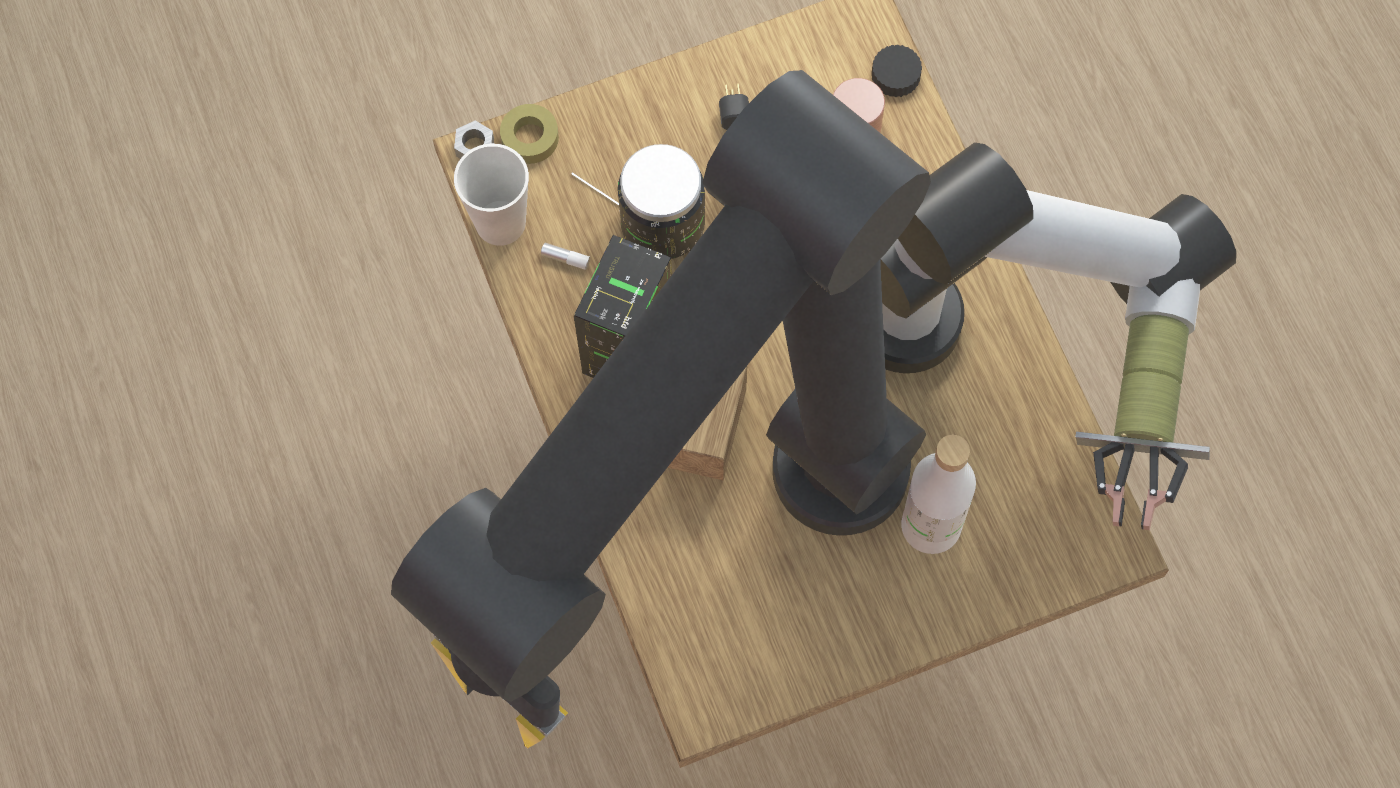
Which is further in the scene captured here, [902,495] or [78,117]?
[78,117]

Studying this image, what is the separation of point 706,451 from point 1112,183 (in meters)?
1.056

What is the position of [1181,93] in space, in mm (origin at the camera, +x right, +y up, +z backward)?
(652, 407, -3188)

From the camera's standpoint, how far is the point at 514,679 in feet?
5.401

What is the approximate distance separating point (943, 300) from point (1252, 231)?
3.079 ft

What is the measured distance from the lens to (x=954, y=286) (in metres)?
2.398

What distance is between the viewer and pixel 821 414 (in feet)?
6.706

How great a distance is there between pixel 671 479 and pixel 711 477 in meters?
0.040

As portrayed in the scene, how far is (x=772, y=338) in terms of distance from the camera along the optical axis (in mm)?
2417

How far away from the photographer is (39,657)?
9.610ft

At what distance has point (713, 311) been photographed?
1577 millimetres

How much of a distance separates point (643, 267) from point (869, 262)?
69.0 centimetres

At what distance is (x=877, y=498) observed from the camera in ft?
7.517

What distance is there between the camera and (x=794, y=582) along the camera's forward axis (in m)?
2.328

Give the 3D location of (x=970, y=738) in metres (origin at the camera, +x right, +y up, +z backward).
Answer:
(0.332, -0.422, -2.886)

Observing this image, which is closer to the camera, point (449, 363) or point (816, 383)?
point (816, 383)

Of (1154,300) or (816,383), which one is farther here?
(1154,300)
